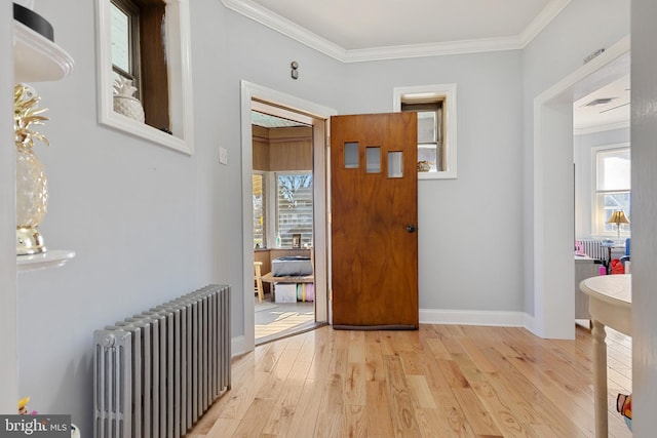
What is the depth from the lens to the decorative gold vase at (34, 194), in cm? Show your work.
Opposite edges: (30, 148), (30, 254)
True size across the view ≈ 22.7 cm
Size in the image = 254 − 148 = 106 px
Focal length ≈ 350 px
Depth = focal length × true size ÷ size in the image = 350 × 22.7 ÷ 106 = 75.0 cm
